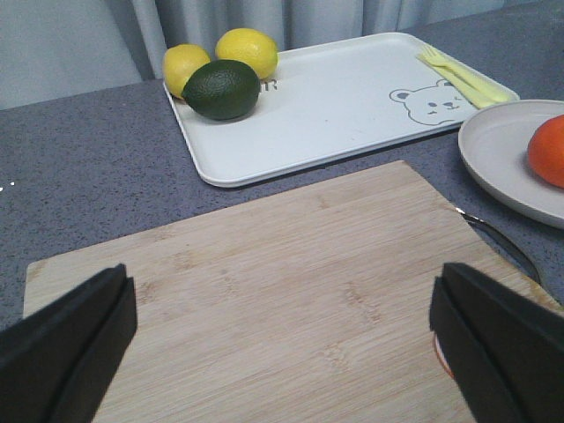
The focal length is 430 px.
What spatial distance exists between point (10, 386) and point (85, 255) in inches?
11.41

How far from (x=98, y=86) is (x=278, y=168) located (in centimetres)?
32.4

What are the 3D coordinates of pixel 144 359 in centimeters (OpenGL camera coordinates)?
(-8.3, -10.2, -26.4)

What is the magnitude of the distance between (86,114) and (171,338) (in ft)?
1.20

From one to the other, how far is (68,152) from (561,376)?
1.625ft

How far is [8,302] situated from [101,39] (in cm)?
36.3

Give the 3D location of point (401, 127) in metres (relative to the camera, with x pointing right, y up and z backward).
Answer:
(0.131, 0.071, -0.478)

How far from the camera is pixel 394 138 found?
0.44 meters

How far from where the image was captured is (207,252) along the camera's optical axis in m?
0.33

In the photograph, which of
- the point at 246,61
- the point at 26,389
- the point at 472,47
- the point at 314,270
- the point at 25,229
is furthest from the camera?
the point at 472,47

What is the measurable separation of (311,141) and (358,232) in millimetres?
152

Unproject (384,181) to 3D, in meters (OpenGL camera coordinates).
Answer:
(0.091, 0.010, -0.386)

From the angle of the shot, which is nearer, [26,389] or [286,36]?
[26,389]

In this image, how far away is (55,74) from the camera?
0.56 meters

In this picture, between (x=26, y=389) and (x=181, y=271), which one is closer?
(x=26, y=389)

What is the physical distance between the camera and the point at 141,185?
421 mm

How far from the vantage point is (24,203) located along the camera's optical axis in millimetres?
408

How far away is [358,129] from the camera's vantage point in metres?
0.48

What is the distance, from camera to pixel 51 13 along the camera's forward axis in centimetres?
51.6

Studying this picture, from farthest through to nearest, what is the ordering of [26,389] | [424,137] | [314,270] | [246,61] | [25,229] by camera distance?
1. [246,61]
2. [424,137]
3. [25,229]
4. [314,270]
5. [26,389]

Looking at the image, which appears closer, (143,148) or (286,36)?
(143,148)

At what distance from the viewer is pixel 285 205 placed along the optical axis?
0.37 meters

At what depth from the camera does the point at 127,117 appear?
527 millimetres
